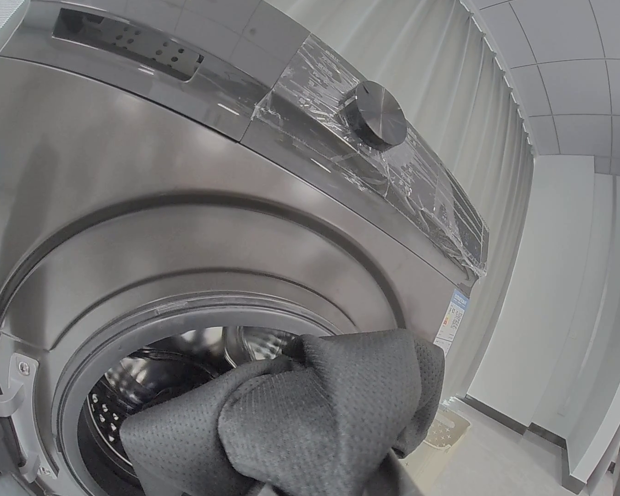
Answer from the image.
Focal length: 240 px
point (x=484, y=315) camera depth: 165.6 centimeters
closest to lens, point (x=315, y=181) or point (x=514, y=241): point (x=315, y=181)
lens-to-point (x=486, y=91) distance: 127.9 centimeters
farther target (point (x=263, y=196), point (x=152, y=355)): point (x=152, y=355)
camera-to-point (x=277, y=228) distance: 17.6 centimeters
